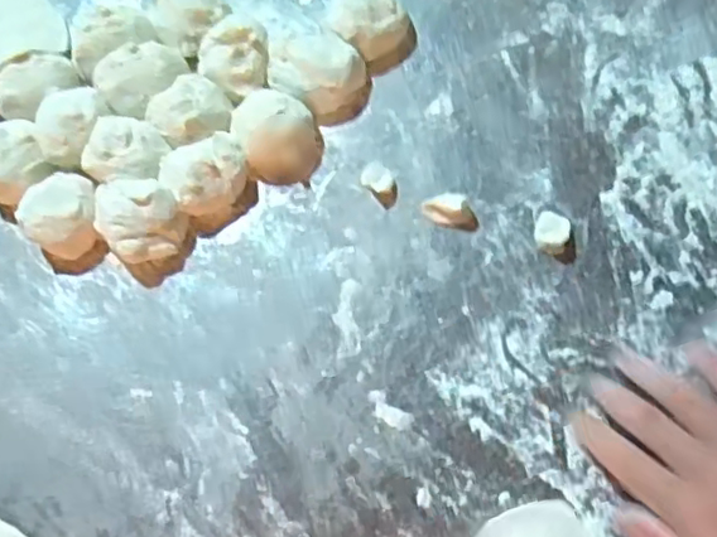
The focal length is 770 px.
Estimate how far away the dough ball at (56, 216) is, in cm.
50.1
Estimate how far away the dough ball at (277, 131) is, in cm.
51.1
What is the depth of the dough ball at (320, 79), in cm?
51.8
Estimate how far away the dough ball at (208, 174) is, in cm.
50.2
